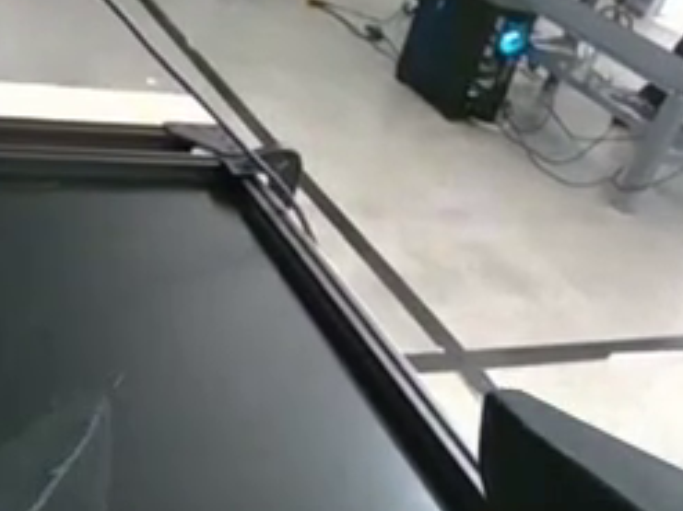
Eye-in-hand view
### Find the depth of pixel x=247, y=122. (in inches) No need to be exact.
116

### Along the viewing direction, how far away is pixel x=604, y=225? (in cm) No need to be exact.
305

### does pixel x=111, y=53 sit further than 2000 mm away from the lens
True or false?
True.

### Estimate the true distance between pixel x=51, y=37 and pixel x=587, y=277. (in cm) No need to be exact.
188

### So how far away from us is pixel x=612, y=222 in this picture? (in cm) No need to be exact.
309

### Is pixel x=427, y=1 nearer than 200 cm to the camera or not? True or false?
False.

